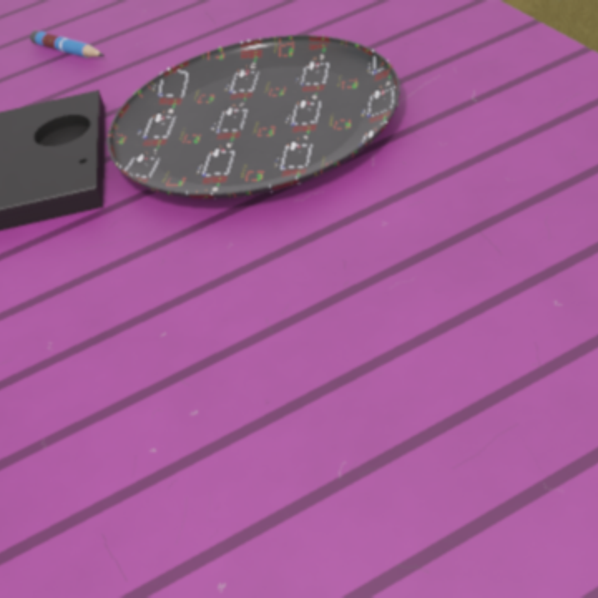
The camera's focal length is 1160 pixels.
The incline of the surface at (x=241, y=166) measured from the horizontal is 0 degrees.
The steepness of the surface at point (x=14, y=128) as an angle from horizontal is 0 degrees.
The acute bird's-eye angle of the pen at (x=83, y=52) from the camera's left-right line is 40 degrees.
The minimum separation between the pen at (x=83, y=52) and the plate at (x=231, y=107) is 8.2 centimetres.
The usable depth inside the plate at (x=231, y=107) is 1.2 centimetres.
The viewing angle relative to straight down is 51 degrees.
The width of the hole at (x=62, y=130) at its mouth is 4.0 centimetres.
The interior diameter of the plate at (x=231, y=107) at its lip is 19.7 centimetres.
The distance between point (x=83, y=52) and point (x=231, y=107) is 16.9 centimetres.
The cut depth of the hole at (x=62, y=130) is 0.9 centimetres.
